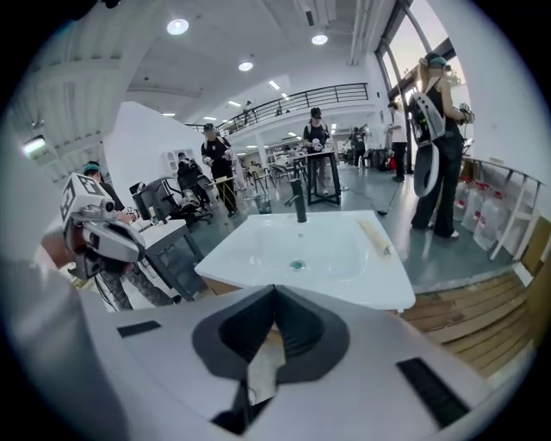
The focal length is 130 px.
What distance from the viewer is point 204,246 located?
1475mm

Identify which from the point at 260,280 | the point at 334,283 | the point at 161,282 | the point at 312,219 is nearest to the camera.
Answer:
the point at 334,283

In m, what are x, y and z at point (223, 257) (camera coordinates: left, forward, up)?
(0.192, 0.440, -0.131)

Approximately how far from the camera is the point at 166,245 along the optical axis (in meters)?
0.83

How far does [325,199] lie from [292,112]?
15.869 ft

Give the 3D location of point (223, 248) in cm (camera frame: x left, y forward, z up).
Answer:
(21.2, 48.9, -11.0)

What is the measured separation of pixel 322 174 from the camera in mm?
2075

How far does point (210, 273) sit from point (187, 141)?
4.76m

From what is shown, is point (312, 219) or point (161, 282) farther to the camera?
point (161, 282)

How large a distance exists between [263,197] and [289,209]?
0.44 m

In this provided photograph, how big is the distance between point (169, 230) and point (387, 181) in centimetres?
380.1

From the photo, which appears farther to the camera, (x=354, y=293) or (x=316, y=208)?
(x=316, y=208)

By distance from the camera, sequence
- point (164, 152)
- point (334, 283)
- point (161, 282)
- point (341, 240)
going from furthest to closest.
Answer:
1. point (164, 152)
2. point (161, 282)
3. point (341, 240)
4. point (334, 283)

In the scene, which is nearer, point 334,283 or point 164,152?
point 334,283

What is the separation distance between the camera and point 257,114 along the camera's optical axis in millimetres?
5065

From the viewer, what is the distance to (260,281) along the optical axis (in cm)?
31.4

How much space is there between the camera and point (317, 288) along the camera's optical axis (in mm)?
262

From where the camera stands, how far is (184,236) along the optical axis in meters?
0.98

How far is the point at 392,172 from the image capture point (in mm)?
2932

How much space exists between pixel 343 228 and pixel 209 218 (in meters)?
2.53

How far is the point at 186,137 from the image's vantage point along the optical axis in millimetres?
3237

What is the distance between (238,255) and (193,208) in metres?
1.97

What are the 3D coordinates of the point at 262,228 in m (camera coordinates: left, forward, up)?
(0.065, 0.575, -0.035)
